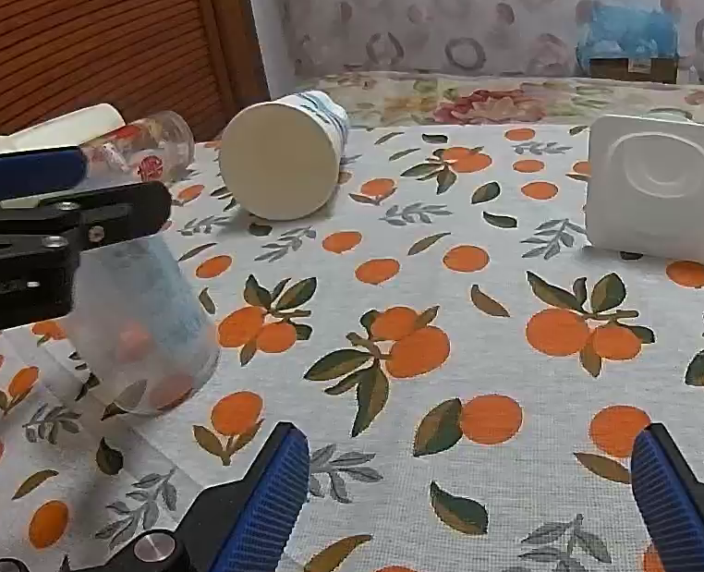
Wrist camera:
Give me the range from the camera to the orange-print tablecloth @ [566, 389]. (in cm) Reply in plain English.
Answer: The camera is separated from the orange-print tablecloth @ [566, 389] by 18.2 centimetres.
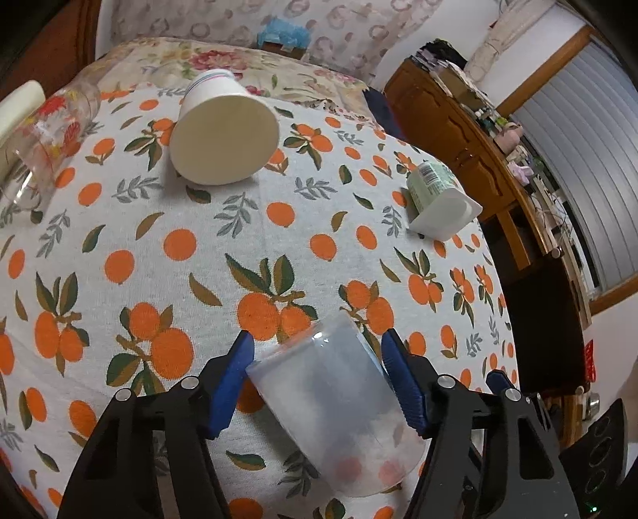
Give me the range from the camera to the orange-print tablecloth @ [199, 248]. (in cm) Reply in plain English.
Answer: The camera is separated from the orange-print tablecloth @ [199, 248] by 13.5 centimetres.
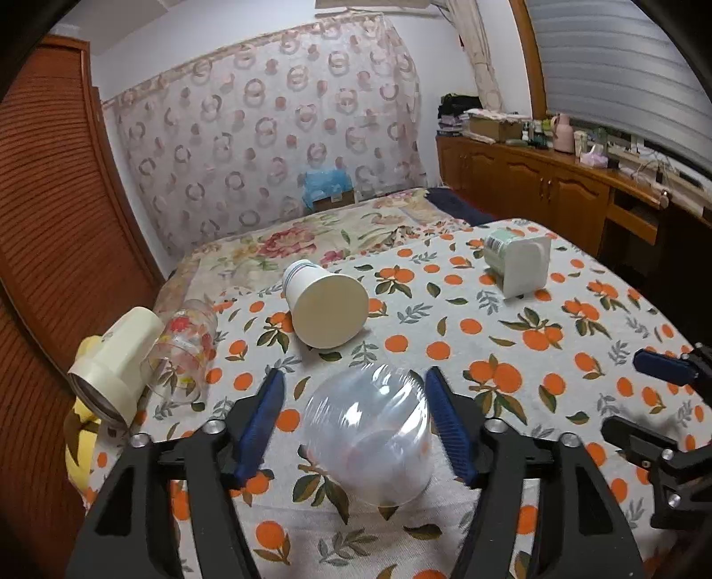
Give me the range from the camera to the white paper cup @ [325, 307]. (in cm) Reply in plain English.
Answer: The camera is separated from the white paper cup @ [325, 307] by 22.9 centimetres.
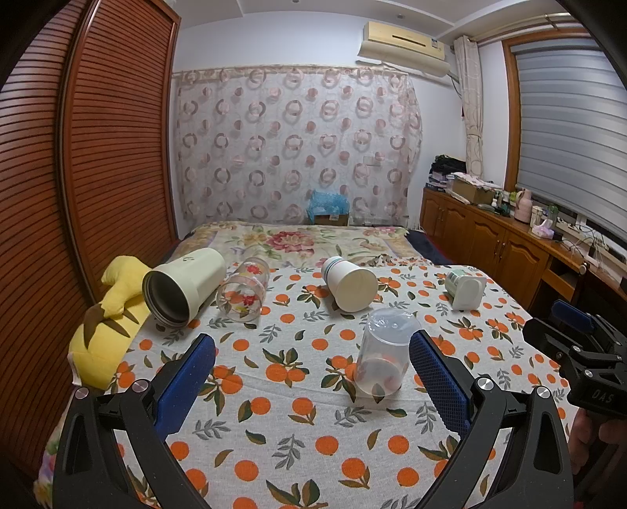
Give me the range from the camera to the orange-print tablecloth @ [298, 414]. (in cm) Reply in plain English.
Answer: The camera is separated from the orange-print tablecloth @ [298, 414] by 20.6 centimetres.
